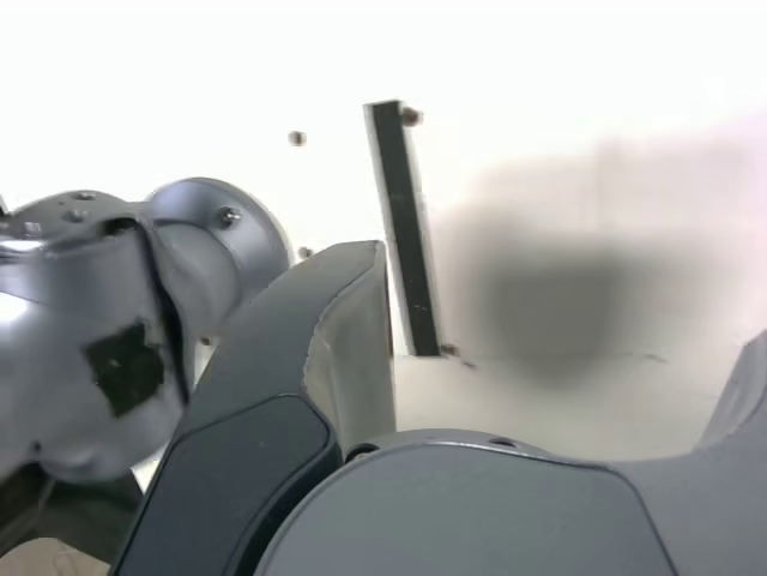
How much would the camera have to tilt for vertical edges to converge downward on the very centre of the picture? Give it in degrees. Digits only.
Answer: 29
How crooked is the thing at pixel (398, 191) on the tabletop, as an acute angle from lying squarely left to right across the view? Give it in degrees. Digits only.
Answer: 80
